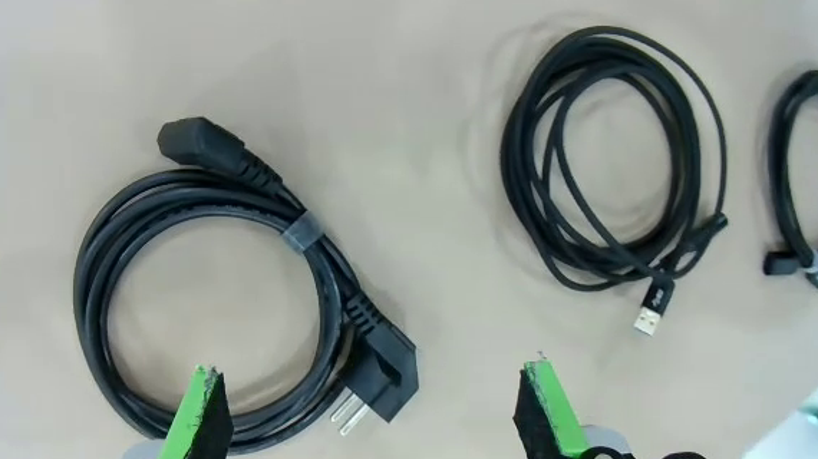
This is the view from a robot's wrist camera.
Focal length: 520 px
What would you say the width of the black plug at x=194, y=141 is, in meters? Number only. 0.017
